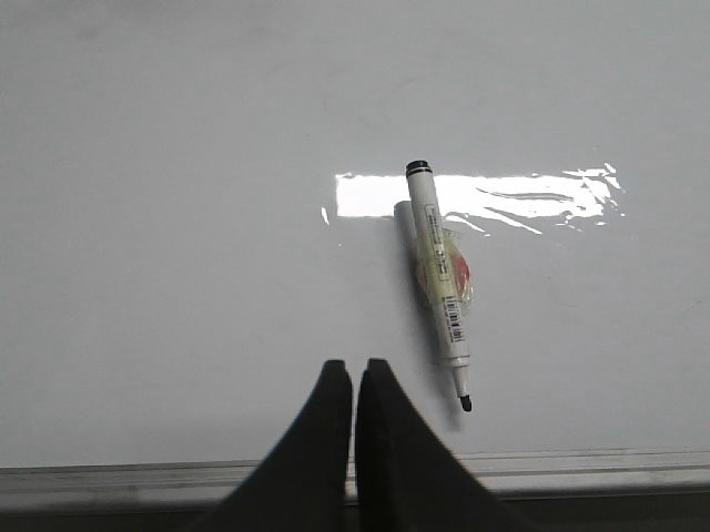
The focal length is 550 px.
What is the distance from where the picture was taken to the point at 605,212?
344 millimetres

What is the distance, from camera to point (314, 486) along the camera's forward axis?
0.228ft

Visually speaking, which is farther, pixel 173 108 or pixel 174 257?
pixel 173 108

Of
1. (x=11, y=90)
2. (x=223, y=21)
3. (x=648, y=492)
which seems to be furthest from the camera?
(x=223, y=21)

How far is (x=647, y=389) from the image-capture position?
0.304 meters

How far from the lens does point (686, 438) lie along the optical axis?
296mm

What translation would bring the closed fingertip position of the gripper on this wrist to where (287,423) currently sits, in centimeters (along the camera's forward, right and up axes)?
(16.2, -3.4, -5.8)

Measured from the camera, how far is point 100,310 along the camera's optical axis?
0.289 metres

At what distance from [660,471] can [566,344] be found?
0.252 ft

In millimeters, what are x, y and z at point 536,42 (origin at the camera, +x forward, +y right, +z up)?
(385, 126, 141)

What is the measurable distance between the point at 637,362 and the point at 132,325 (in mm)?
277

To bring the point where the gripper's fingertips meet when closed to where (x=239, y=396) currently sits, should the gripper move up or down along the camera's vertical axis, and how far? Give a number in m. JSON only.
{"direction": "down", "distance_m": 0.045}

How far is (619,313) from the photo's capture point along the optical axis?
0.320m

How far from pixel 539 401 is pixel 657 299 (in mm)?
99

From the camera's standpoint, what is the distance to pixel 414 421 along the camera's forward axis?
3.45 inches

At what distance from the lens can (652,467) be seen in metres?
0.286

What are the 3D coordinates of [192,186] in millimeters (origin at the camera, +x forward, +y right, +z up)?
(321, -95, 33)

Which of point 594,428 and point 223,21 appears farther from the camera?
point 223,21

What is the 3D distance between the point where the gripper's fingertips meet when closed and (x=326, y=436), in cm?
3.5

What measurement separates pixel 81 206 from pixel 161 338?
0.295 ft

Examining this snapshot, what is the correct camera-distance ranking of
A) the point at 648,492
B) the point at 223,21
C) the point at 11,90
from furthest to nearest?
1. the point at 223,21
2. the point at 11,90
3. the point at 648,492

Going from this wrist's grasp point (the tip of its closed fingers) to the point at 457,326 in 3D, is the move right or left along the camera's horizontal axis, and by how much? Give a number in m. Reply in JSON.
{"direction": "right", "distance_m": 0.053}

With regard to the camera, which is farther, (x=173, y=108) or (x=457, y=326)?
(x=173, y=108)

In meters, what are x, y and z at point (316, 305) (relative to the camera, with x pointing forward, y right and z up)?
(0.303, -0.022, -0.034)

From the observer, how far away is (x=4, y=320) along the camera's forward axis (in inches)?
11.10

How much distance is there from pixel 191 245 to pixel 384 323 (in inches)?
4.58

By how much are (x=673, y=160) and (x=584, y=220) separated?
0.082 m
